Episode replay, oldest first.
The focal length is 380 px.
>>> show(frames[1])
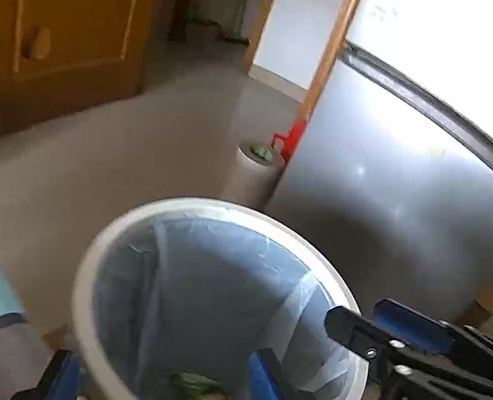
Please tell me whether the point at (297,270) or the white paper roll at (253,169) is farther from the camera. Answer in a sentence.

The white paper roll at (253,169) is further away.

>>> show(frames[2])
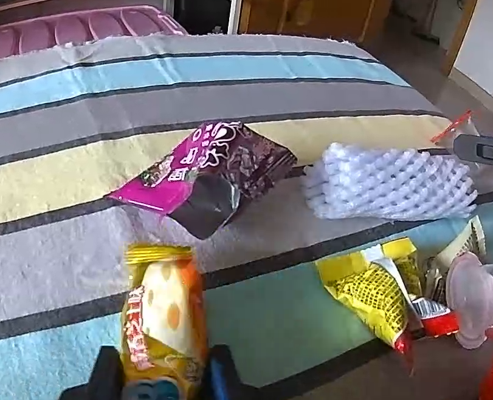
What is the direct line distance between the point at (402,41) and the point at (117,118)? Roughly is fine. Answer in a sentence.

I get 301 centimeters.

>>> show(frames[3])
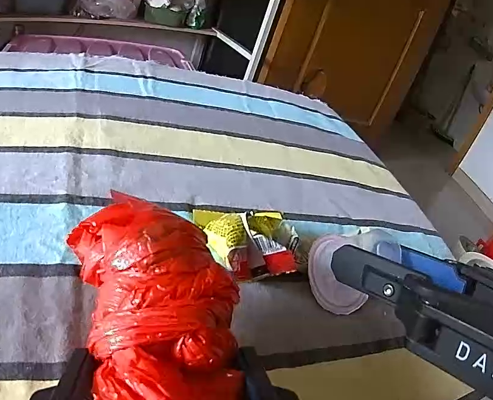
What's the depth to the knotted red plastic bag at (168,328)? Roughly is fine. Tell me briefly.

Roughly 9 centimeters from the viewpoint.

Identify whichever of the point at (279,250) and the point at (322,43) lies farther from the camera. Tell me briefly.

Probably the point at (322,43).

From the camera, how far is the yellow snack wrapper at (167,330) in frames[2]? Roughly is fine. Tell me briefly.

About 10 centimeters from the camera.

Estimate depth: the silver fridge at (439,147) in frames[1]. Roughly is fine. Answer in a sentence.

It's about 58 centimeters away.

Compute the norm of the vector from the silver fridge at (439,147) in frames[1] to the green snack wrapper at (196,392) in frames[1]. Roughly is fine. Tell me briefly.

Roughly 54 centimeters.

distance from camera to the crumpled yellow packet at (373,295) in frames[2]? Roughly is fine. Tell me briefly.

Somewhere near 13 centimeters.

